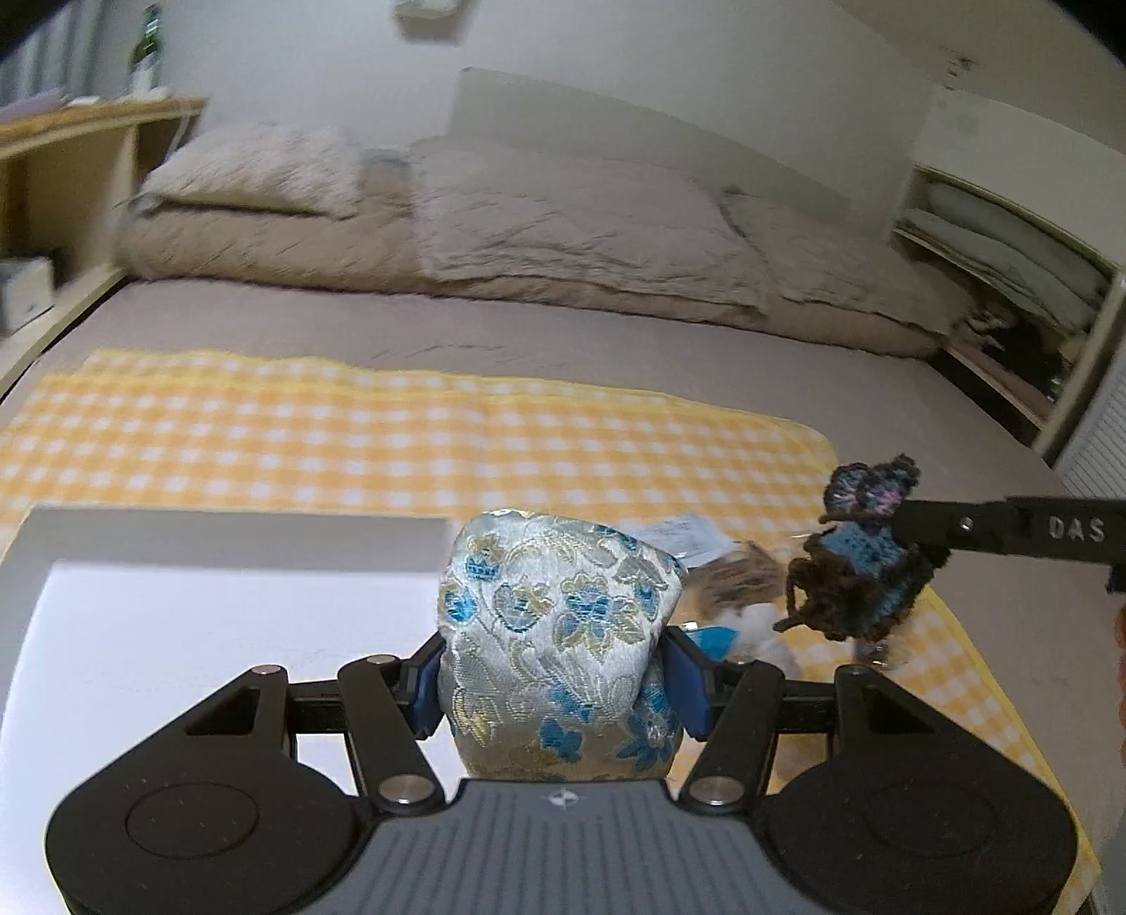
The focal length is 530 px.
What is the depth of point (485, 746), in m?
0.111
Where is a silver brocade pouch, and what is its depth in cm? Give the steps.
Pixel: (564, 626)
Opposite edges: (444, 642), (655, 650)
Span in the image = sqrt((655 - 444)^2 + (650 - 642)^2) = 211 px
True span ≈ 4.8 cm
Distance = focal length * true span / span in the image = 530 * 4.8 / 211 = 12.1 cm
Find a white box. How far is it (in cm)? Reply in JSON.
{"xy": [210, 626], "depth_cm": 26.6}
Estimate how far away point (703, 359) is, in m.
0.806
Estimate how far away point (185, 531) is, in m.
0.276
